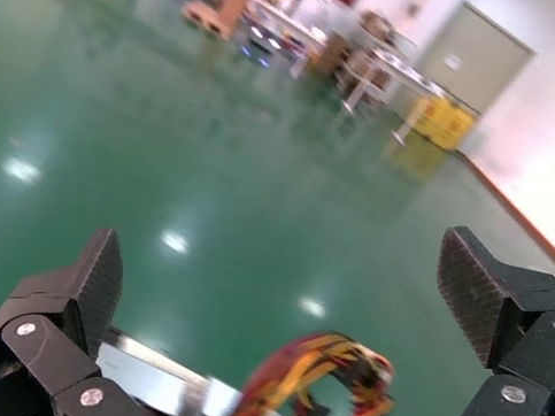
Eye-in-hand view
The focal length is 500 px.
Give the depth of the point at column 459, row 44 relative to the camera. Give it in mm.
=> 4566 millimetres
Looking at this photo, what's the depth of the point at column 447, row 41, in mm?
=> 4570 millimetres
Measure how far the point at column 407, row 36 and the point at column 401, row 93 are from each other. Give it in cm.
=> 84.4 centimetres
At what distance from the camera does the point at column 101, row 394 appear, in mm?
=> 80 millimetres
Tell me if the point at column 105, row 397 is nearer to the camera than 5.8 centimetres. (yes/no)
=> No
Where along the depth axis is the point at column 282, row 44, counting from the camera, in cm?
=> 462.1 centimetres
